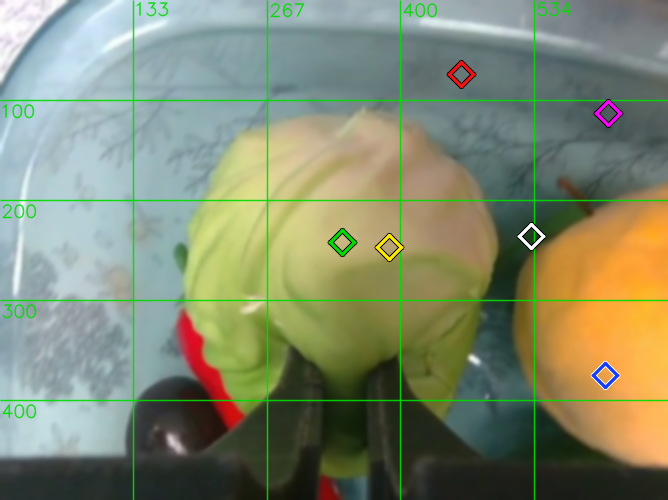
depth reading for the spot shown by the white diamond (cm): 19
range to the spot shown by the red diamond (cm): 19
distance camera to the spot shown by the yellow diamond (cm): 12
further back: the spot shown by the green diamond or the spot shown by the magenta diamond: spot shown by the magenta diamond
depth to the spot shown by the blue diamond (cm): 13
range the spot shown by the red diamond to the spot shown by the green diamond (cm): 10
